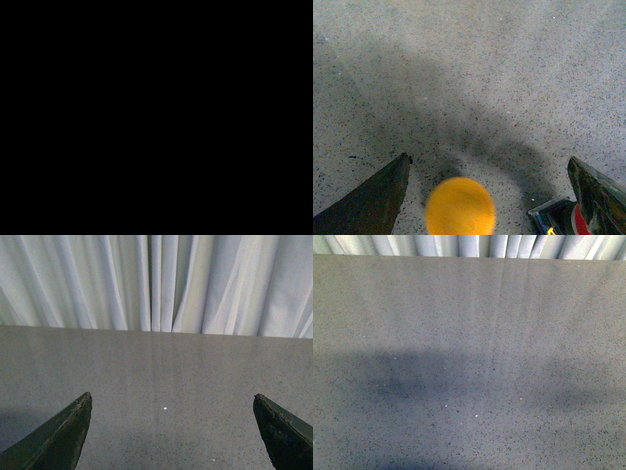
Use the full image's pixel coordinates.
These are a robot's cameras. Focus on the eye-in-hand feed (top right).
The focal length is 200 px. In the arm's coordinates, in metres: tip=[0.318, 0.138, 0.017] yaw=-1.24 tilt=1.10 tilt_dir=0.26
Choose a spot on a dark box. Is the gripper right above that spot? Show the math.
Dark box: at (555, 218)
Spot straight below the gripper: (463, 195)
Error right in the picture ≈ 0.063 m
Error up in the picture ≈ -0.020 m
Picture right, in the arm's axes = (cos(yaw), sin(yaw)) = (cos(-1.24), sin(-1.24)) = (0.325, -0.946)
Picture up, in the arm's axes = (-sin(yaw), cos(yaw)) = (0.946, 0.325)
Move = error right · picture right + error up · picture up = 0.063 · (0.325, -0.946) + (-0.020) · (0.946, 0.325) = (0.002, -0.066) m
Goal = tip + move = (0.318, 0.138) + (0.002, -0.066) = (0.320, 0.072) m
Length of the move = √(0.002² + (-0.066)²) = 0.066 m
Lined up (within 0.02 m)? 0.066 ≥ 0.02, so no
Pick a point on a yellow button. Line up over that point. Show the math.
Yellow button: at (460, 206)
Spot straight below the gripper: (463, 195)
Error right in the picture ≈ -0.012 m
Error up in the picture ≈ -0.020 m
Picture right, in the arm's axes = (cos(yaw), sin(yaw)) = (cos(-1.24), sin(-1.24)) = (0.325, -0.946)
Picture up, in the arm's axes = (-sin(yaw), cos(yaw)) = (0.946, 0.325)
Move = error right · picture right + error up · picture up = -0.012 · (0.325, -0.946) + (-0.020) · (0.946, 0.325) = (-0.023, 0.005) m
Goal = tip + move = (0.318, 0.138) + (-0.023, 0.005) = (0.295, 0.143) m
Length of the move = √((-0.023)² + 0.005²) = 0.024 m
Lined up already (within 0.02 m)? 0.024 ≥ 0.02, so no
